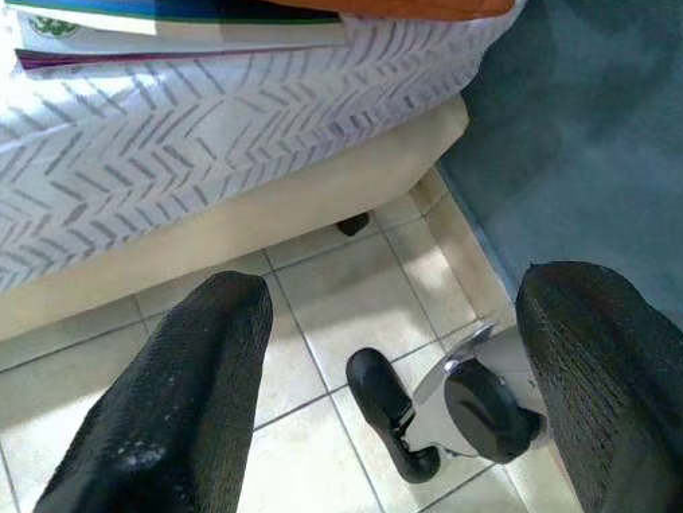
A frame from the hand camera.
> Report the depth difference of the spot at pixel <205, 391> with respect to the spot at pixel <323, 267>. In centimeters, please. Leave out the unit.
-74
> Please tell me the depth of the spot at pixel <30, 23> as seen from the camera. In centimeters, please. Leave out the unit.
31
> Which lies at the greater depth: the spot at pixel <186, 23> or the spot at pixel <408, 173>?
spot at pixel <408, 173>
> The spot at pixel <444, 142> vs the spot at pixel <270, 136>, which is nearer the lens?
spot at pixel <270, 136>
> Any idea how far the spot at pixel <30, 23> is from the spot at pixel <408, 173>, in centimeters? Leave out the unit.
46
